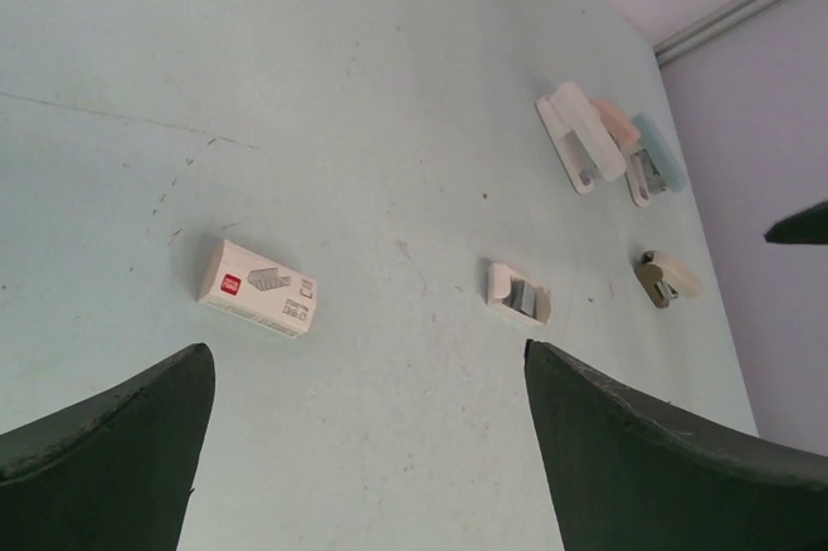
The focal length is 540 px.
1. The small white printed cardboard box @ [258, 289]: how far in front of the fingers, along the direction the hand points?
0.086 m
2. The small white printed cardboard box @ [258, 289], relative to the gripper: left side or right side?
Left
